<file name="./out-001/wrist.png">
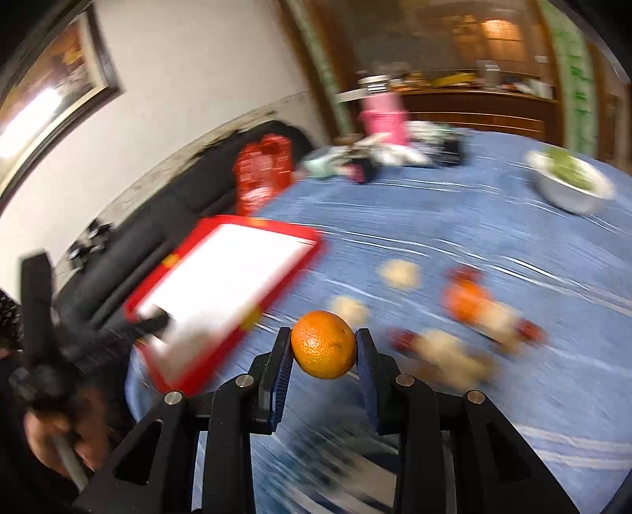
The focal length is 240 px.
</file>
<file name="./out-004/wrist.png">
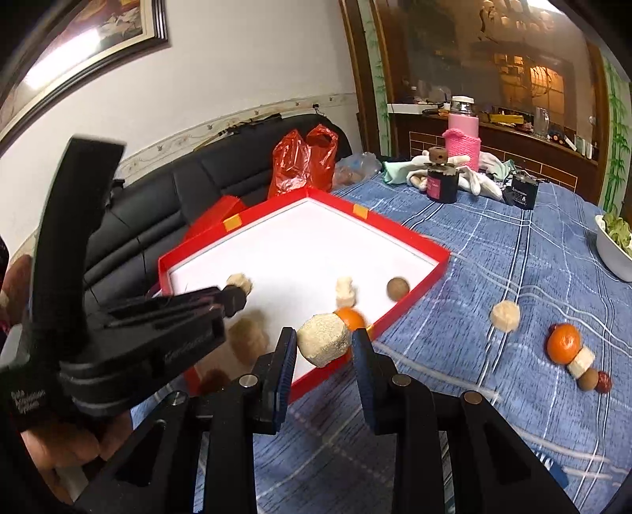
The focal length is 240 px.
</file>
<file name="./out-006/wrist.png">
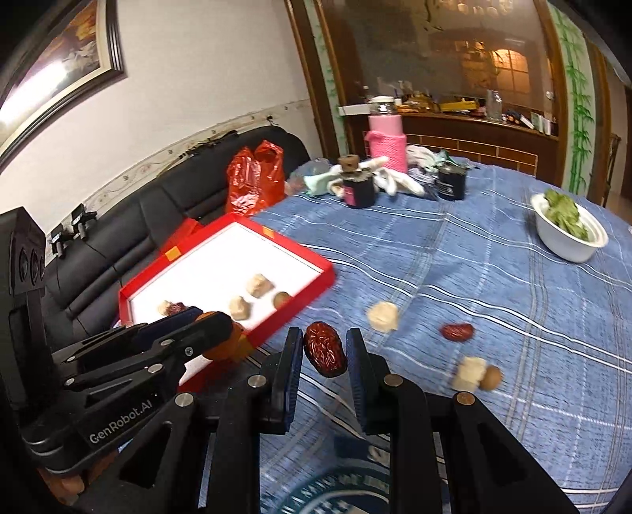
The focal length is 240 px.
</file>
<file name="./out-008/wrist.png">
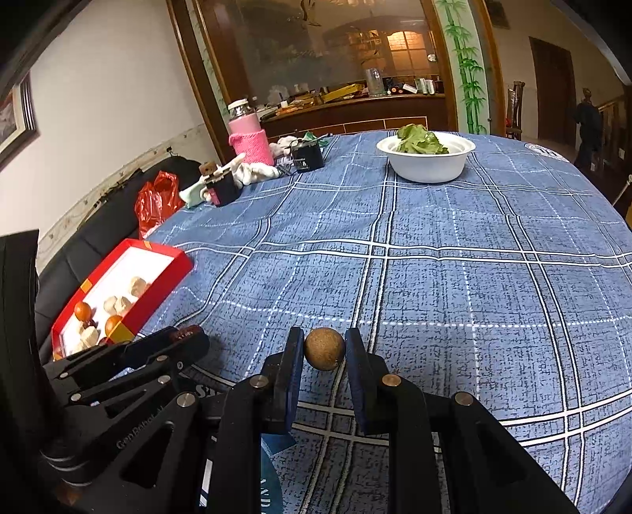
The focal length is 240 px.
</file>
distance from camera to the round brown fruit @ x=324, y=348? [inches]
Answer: around 4.4 inches
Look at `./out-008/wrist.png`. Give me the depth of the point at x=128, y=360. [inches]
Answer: around 4.8 inches
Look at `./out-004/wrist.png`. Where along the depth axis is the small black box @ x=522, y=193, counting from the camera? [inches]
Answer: around 12.3 inches
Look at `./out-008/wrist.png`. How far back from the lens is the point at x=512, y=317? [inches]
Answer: around 5.4 inches
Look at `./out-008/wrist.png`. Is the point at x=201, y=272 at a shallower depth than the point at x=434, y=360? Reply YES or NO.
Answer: NO
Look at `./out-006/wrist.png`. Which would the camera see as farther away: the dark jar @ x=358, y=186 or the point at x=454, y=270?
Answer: the dark jar @ x=358, y=186
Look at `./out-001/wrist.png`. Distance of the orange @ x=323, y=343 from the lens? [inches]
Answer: around 4.0 inches
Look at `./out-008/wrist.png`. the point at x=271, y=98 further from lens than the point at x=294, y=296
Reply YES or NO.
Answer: YES
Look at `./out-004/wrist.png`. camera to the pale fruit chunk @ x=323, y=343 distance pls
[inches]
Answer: around 4.6 inches
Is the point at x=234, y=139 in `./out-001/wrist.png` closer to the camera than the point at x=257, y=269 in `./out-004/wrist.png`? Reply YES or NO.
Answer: NO
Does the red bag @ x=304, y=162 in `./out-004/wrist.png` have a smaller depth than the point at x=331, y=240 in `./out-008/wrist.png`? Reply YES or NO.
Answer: NO
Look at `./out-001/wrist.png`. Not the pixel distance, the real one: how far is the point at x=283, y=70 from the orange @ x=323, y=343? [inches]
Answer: around 78.8 inches
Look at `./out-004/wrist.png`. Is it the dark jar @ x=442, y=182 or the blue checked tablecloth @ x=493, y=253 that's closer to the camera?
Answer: the blue checked tablecloth
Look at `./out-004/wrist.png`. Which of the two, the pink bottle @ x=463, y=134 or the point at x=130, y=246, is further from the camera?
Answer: the point at x=130, y=246
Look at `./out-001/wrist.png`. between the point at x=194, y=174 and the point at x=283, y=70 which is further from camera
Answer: the point at x=283, y=70
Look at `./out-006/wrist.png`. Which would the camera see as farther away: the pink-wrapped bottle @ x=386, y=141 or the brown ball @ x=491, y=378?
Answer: the pink-wrapped bottle
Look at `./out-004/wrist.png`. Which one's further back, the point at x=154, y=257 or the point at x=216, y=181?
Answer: the point at x=216, y=181
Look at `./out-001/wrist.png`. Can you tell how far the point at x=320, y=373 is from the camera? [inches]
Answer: around 4.0 inches
